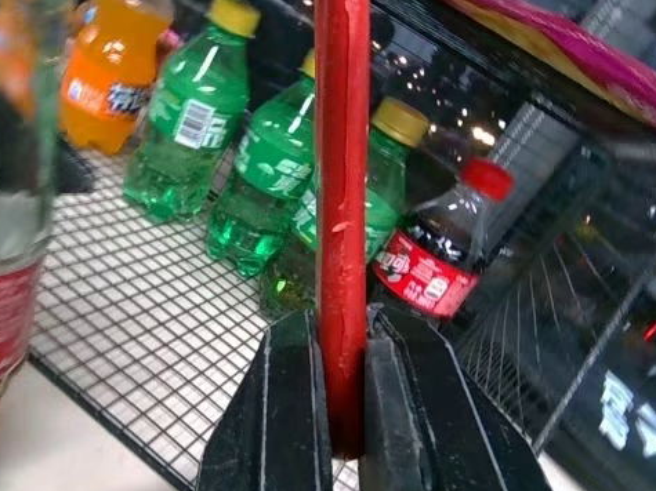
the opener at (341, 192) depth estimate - 0.078 metres
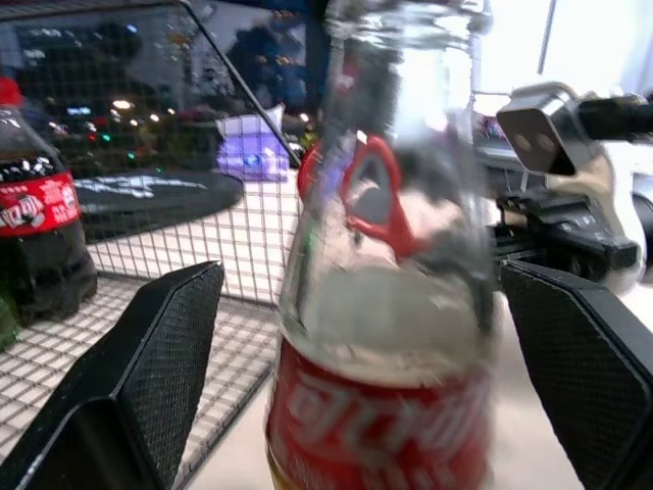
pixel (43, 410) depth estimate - 0.056 metres
